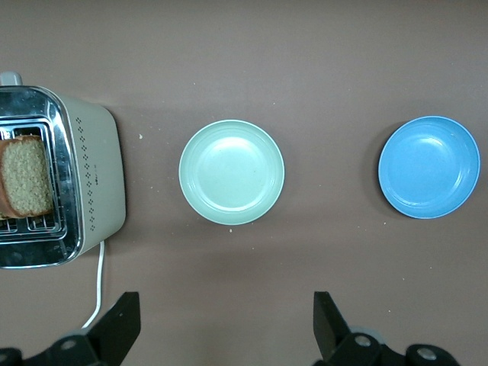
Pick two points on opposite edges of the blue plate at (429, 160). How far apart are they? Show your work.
Physical size: about 19.6 cm
Edges: (429, 116), (429, 218)
Size in the image = 218 - 116 = 102 px
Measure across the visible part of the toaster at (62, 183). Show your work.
Physical size: about 23.3 cm
Edges: (62, 95), (62, 263)
Size in the image = 263 - 95 = 168 px
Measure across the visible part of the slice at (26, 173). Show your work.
Physical size: about 10.5 cm
Edges: (26, 136), (26, 216)
Size in the image = 216 - 136 = 80 px
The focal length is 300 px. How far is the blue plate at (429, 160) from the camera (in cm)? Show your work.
Depth = focal length * physical size / size in the image = 300 * 19.6 / 102 = 57.6 cm
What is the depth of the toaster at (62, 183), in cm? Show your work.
Depth = focal length * physical size / size in the image = 300 * 23.3 / 168 = 41.6 cm
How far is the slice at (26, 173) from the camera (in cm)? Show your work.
Depth = focal length * physical size / size in the image = 300 * 10.5 / 80 = 39.4 cm
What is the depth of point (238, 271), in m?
0.60
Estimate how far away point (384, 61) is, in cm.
55.6
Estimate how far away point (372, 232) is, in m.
0.60
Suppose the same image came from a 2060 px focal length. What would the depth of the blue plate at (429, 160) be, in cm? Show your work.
Depth = focal length * physical size / size in the image = 2060 * 19.6 / 102 = 395.8 cm
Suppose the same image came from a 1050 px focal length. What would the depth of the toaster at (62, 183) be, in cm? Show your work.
Depth = focal length * physical size / size in the image = 1050 * 23.3 / 168 = 145.6 cm
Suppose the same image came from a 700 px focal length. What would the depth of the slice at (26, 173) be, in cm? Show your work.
Depth = focal length * physical size / size in the image = 700 * 10.5 / 80 = 91.9 cm
